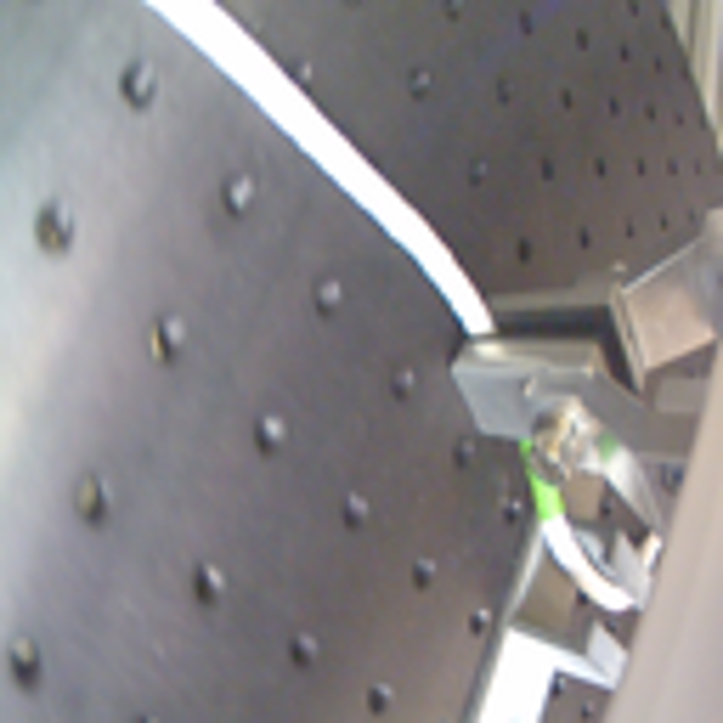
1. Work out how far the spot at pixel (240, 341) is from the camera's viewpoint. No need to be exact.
roughly 108 mm
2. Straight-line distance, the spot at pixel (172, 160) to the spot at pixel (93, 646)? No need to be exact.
roughly 65 mm
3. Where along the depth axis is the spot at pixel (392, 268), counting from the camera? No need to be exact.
roughly 131 mm
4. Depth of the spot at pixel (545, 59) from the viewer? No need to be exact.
roughly 172 mm
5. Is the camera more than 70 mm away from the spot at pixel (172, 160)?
yes
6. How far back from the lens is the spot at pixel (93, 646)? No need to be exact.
roughly 90 mm
